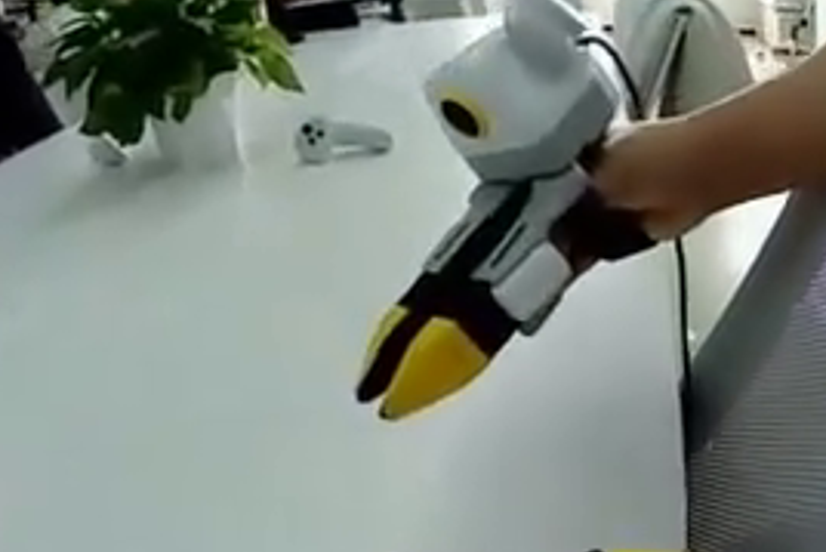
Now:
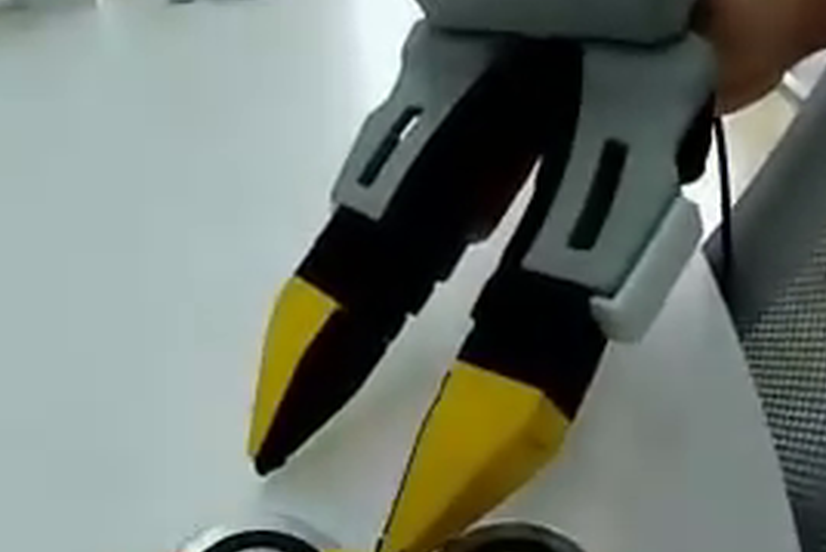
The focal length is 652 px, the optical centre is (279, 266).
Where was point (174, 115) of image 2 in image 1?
[323, 296]
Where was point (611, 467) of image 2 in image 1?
[573, 532]
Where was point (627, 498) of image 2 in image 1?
[579, 548]
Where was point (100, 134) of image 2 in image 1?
[272, 314]
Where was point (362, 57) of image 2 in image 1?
hidden
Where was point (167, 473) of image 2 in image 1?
[339, 541]
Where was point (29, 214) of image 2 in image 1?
[236, 384]
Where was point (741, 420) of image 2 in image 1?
[665, 503]
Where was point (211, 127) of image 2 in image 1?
[350, 308]
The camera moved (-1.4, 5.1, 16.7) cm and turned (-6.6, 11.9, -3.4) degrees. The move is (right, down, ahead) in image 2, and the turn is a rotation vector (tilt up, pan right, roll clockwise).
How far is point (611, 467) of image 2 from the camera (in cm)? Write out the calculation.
Same point in image 1: (573, 532)
Lens distortion: too large to triangulate
Depth by eye ≈ 15.9 cm
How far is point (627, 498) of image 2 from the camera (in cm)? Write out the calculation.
Same point in image 1: (579, 548)
Lens distortion: too large to triangulate
Depth by eye ≈ 15.0 cm
